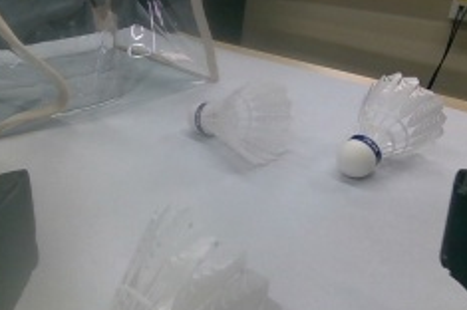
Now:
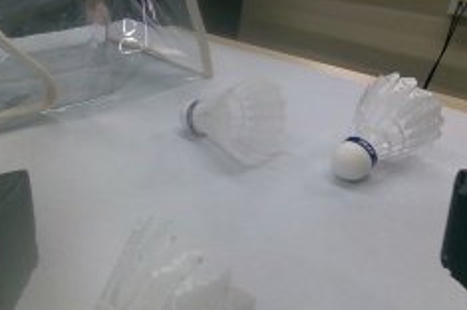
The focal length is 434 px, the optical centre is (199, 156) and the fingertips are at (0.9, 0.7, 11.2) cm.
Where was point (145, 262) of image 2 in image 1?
[163, 247]
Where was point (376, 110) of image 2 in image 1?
[379, 109]
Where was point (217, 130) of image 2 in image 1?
[225, 130]
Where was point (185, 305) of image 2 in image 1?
[203, 286]
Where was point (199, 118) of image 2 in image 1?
[207, 119]
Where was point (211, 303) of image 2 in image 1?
[228, 284]
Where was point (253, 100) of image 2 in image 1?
[259, 101]
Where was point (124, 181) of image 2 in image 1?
[135, 180]
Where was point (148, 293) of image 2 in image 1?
[167, 275]
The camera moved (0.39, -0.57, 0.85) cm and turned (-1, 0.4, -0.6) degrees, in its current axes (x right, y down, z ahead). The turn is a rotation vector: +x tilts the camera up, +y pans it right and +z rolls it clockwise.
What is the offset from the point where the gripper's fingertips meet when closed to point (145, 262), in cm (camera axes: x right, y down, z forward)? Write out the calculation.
Same point in image 1: (163, 247)
Lens distortion: small
Without the rotation = (163, 247) rotated by (1, -0.4, 0.6) degrees = (159, 239)
Disparity in y = 239 - 262 = -23 px
Pixels from centre = 239 - 156 = 83 px
Depth = (focal length * move down - pixels from centre * move ahead) / disparity = (434 * (-0.57) - 83 * 0.85) / (-23) = (-247.38 - 70.55) / (-23) = -317.93 / (-23) = 13.8 cm
Right of the camera = (x - centre x) * depth / focal length = (145 - 199) * 13.8 / 434 = -1.7 cm
Down from the camera = (y - centre y) * depth / focal length = (262 - 156) * 13.8 / 434 = 3.4 cm
From the fingertips = (right, down, depth) - fingertips = (-1.7, 3.4, 13.8) - (0.9, 0.7, 11.2) = (-2.6, 2.7, 2.6) cm
Would closing now pinch that exact spot? no
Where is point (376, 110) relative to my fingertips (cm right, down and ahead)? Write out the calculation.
Same point in image 1: (379, 109)
Lens distortion: small
Without the rotation = (379, 109) rotated by (1, -0.4, 0.6) degrees = (376, 103)
Disparity in y = 103 - 110 = -7 px, too small to triangulate
Depth ≈ 29.3 cm
Right of the camera = (x - centre x) * depth / focal length = (376 - 199) * 29.3 / 434 = 11.9 cm
Down from the camera = (y - centre y) * depth / focal length = (110 - 156) * 29.3 / 434 = -3.1 cm
From the fingertips = (right, down, depth) - fingertips = (11.9, -3.1, 29.3) - (0.9, 0.7, 11.2) = (11.0, -3.8, 18.1) cm
Would closing now pinch that exact spot? no
